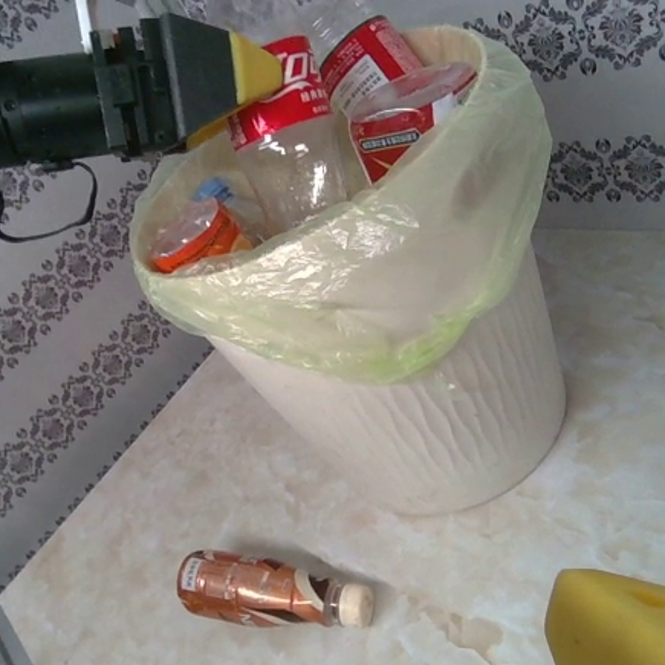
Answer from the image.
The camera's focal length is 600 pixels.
I'd like the distance from the camera to the brown bottle. (Unit: m) Leave out the unit.
0.482

Tell me how wide the brown bottle is. (Unit: m) Leave out the unit.
0.050

What is the longest measurement of the brown bottle, in m? Leave out the unit.
0.168

Q: distance between the bin @ (418,413) and the small wet stain @ (471,630), in m? Leave out the unit.
0.166

